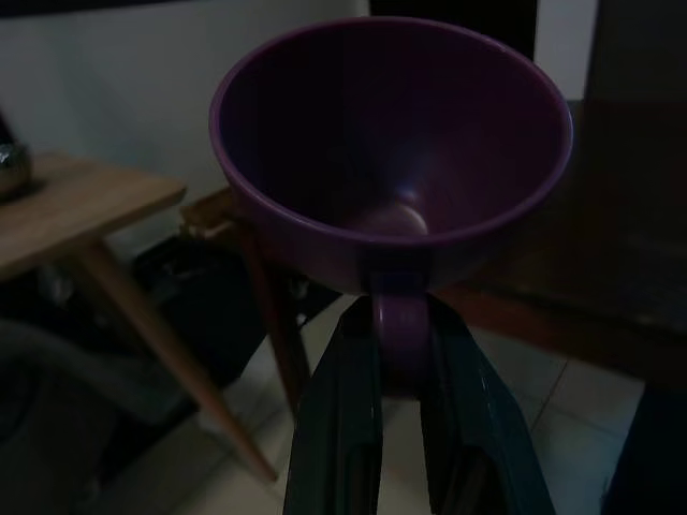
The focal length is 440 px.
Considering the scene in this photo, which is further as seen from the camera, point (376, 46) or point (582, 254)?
point (582, 254)

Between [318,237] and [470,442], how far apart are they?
4.5 centimetres

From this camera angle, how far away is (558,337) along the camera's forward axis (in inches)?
13.55

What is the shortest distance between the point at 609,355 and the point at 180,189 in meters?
0.559

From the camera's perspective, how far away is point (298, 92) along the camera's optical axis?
0.141m

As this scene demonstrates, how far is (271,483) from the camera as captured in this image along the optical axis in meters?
0.926

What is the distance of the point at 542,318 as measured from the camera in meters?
0.343

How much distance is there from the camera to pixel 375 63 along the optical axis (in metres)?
0.144

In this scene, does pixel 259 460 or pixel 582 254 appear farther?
pixel 259 460

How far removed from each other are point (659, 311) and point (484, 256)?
27.3 centimetres

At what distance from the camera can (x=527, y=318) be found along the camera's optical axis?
1.156ft

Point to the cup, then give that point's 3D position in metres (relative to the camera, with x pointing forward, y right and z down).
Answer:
[392,149], at (0.163, 0.018, -0.037)

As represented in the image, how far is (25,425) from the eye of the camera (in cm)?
73.1

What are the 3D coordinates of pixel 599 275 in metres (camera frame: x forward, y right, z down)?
(0.339, 0.199, 0.020)

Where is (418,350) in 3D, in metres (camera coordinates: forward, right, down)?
(0.085, 0.014, 0.019)

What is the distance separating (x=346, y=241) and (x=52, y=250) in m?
0.578

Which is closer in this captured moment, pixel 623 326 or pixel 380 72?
pixel 380 72

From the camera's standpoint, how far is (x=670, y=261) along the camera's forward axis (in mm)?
341
